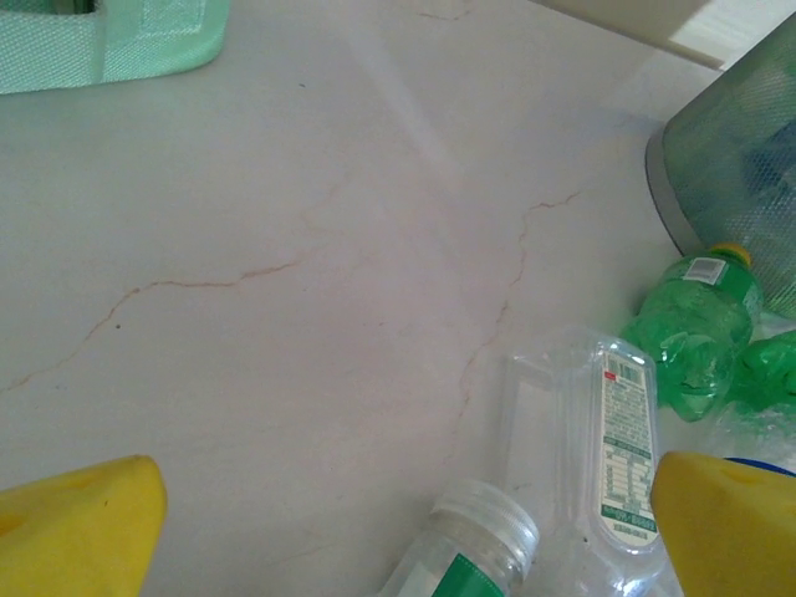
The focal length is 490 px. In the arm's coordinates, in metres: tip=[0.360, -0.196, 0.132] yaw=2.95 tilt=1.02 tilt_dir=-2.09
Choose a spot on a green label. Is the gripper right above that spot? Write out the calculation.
Green label: at (463, 581)
Spot straight below the gripper: (266, 519)
Error right in the picture ≈ 0.055 m
Error up in the picture ≈ -0.020 m
Picture right, in the arm's axes = (cos(yaw), sin(yaw)) = (cos(2.95), sin(2.95)) = (-0.982, 0.190)
Picture up, in the arm's axes = (-sin(yaw), cos(yaw)) = (-0.190, -0.982)
Move = error right × picture right + error up × picture up = 0.055 × (-0.982, 0.190) + (-0.020) × (-0.190, -0.982) = (-0.050, 0.030) m
Target = tip + move = (0.360, -0.196) + (-0.050, 0.030) = (0.310, -0.166) m
Length of the move = √((-0.050)² + 0.030²) = 0.058 m
Lined up (within 0.02 m)? 0.058 ≥ 0.02, so no
